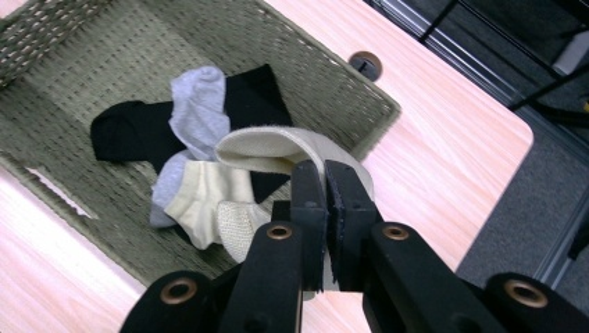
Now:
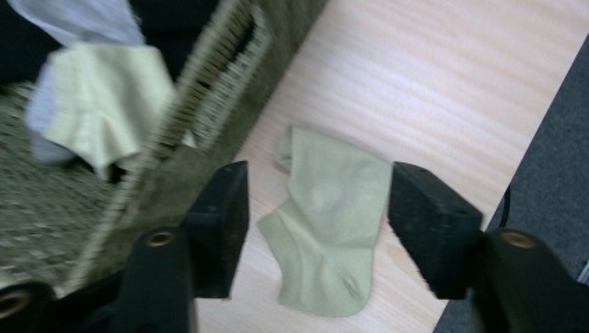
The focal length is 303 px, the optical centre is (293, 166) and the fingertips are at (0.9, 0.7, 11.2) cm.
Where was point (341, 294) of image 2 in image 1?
out of view
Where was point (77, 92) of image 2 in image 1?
[196, 188]
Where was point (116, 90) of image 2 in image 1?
[223, 192]
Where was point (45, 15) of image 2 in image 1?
[185, 134]
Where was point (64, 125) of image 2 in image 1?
[179, 206]
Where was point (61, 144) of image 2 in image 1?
[172, 217]
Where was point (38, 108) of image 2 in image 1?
[161, 190]
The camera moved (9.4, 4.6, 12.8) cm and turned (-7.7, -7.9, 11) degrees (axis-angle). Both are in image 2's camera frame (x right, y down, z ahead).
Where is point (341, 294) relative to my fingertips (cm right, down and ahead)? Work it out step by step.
Same point in image 1: out of view, so can't triangulate
Depth by eye ~ 23.0 cm
Right of the camera = (x - centre x) * depth / focal length = (341 - 293) * 23.0 / 303 = 3.6 cm
Down from the camera = (y - centre y) * depth / focal length = (294 - 166) * 23.0 / 303 = 9.7 cm
From the fingertips = (right, down, depth) - fingertips = (3.6, 9.7, 23.0) - (0.9, 0.7, 11.2) = (2.7, 9.0, 11.8) cm
Between the fingers? no
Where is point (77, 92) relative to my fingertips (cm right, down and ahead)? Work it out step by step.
Same point in image 1: (196, 188)
Lens distortion: small
Without the rotation = (196, 188) rotated by (7.7, 7.9, -11) degrees = (242, 161)
Disparity in x = 242 - 77 = 165 px
Pixels from centre = 242 - 293 = -51 px
Depth = (focal length * move right - pixels from centre * move ahead) / disparity = (303 * 9.4 - (-51) * 12.8) / 165 = (2848.2 - (-652.8)) / 165 = 3501 / 165 = 21.2 cm
Right of the camera ~ -15.3 cm
Down from the camera ~ -5.2 cm
From the fingertips = (right, down, depth) - fingertips = (-15.3, -5.2, 21.2) - (0.9, 0.7, 11.2) = (-16.2, -5.9, 10.0) cm
Between the fingers? no
